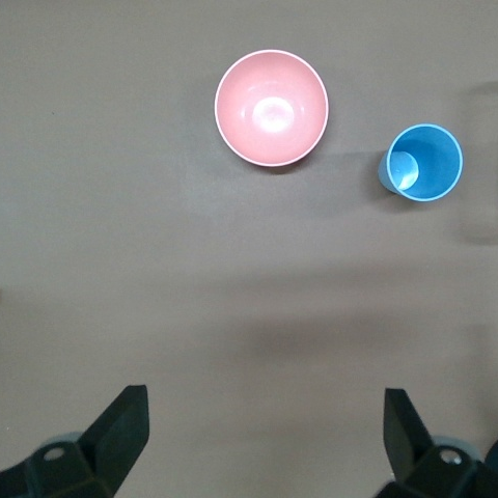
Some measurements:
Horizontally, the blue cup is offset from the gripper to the right.
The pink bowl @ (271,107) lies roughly 428 mm from the fingertips.
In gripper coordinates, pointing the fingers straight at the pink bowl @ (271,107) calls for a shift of 18 mm to the left and 202 mm up.
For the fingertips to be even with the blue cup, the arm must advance 369 mm.
